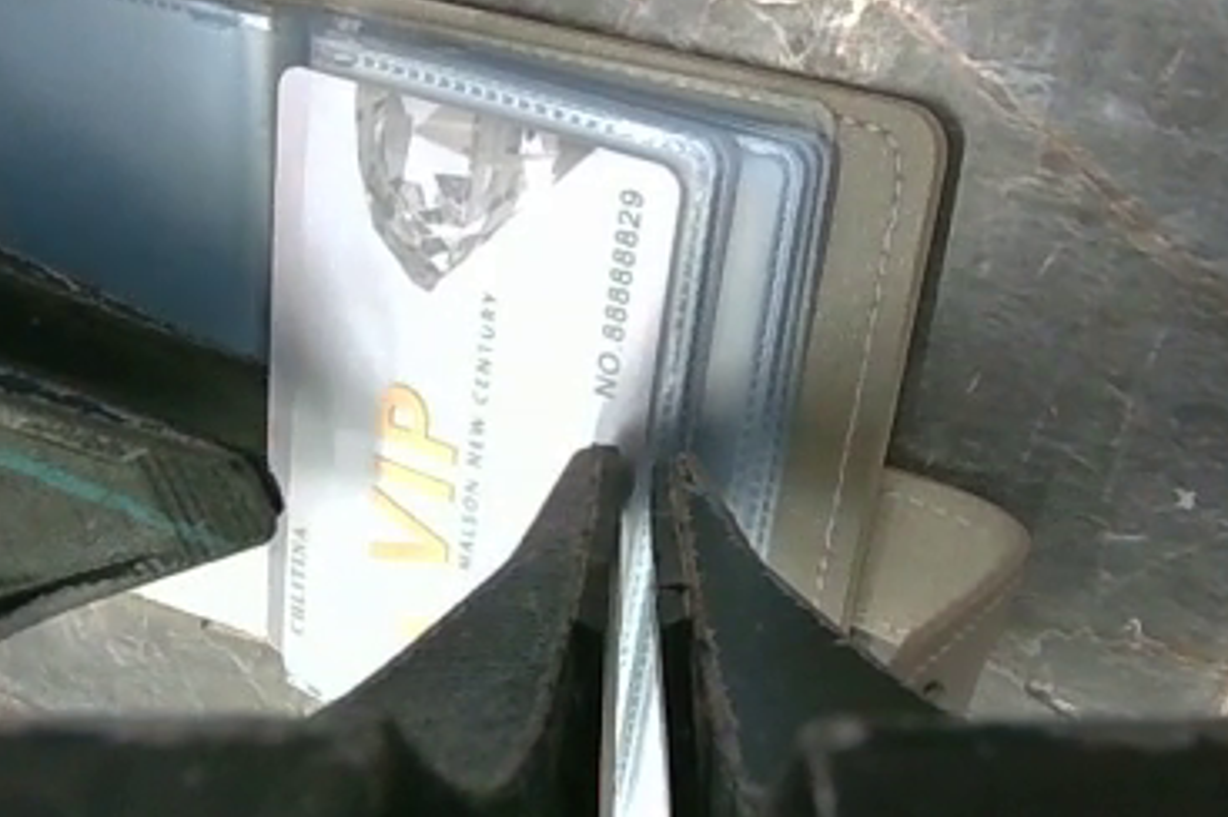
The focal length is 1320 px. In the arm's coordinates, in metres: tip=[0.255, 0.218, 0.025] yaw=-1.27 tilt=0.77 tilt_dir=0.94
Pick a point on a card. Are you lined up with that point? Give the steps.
Card: pixel (473, 262)
Where the gripper would land, going straight down: (690, 440)
Error right in the image ≈ -0.022 m
Error up in the image ≈ 0.023 m
Image right, in the arm's axes = (cos(yaw), sin(yaw)) = (cos(-1.27), sin(-1.27)) = (0.296, -0.955)
Image up, in the arm's axes = (-sin(yaw), cos(yaw)) = (0.955, 0.296)
Move = error right * image right + error up * image up = -0.022 * (0.296, -0.955) + 0.023 * (0.955, 0.296) = (0.015, 0.028) m
New position = tip + move = (0.255, 0.218) + (0.015, 0.028) = (0.270, 0.246) m
Distance to move = sqrt(0.015^2 + 0.028^2) = 0.032 m
Lined up (within 0.02 m)? 0.032 >= 0.02, so no
